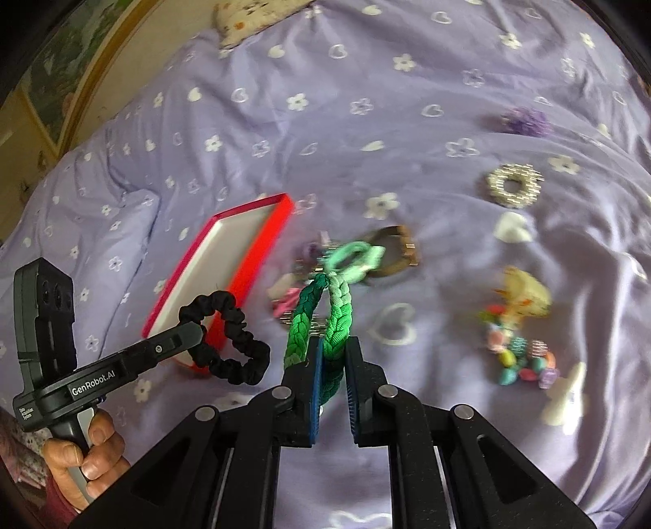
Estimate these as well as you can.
Question: Which is more close to camera, the spot at pixel (398,83) or the spot at pixel (143,344)? Answer in JSON.
Answer: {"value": "spot at pixel (143,344)"}

Question: Depth estimate for the spot at pixel (402,363), please. [centimeters] Answer in JSON.
Answer: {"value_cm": 15.6}

Question: Where along the depth axis is the spot at pixel (373,294), counting from the camera? [centimeters] Answer in JSON.
Answer: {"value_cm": 21.2}

Question: Which one's further back, the spot at pixel (418,242) or the spot at pixel (351,160)? Answer in JSON.
Answer: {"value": "spot at pixel (351,160)"}

Question: does the spot at pixel (312,377) exceed 3.6 cm in distance from the camera
Answer in JSON.
Answer: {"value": true}

Question: Please determine how far apart the spot at pixel (402,363) and the spot at pixel (398,83) are. [centimeters] Answer in JSON.
Answer: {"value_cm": 50.5}

Question: Taking depth into account, what's the distance between the spot at pixel (351,160) and the spot at pixel (312,377)? [centimeters] Answer in JSON.
Answer: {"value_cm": 35.3}

